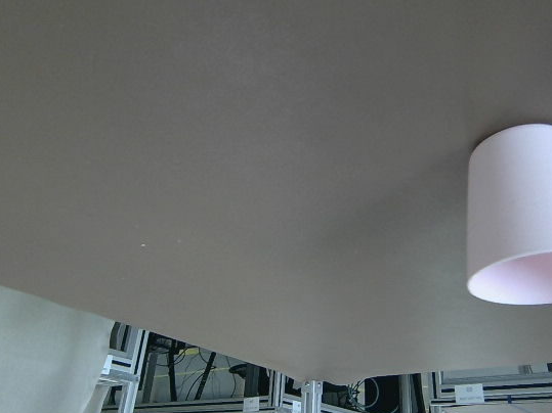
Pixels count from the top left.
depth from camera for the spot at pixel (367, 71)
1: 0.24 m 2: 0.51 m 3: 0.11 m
1
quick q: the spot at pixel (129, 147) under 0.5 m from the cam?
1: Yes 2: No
1
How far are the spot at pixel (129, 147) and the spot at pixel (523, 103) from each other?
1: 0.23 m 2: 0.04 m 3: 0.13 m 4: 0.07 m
1
